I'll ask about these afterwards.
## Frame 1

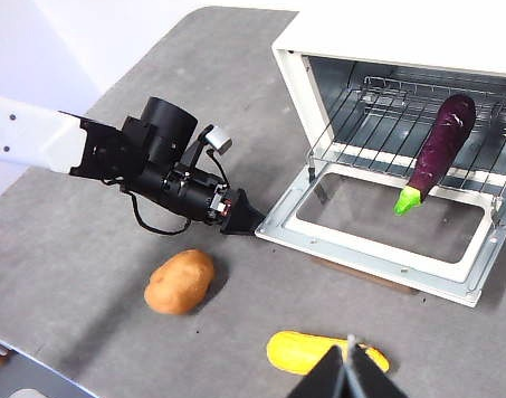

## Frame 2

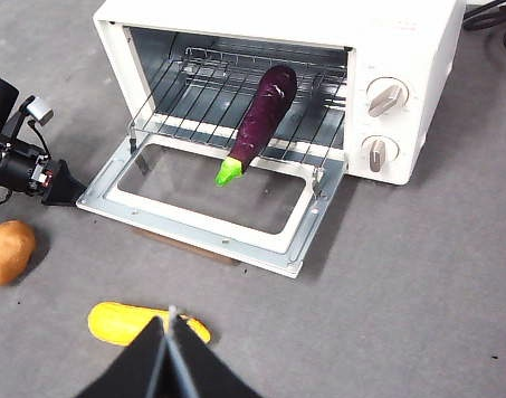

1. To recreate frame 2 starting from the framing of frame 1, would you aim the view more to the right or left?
Right
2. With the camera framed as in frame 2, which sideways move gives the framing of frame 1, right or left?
Left
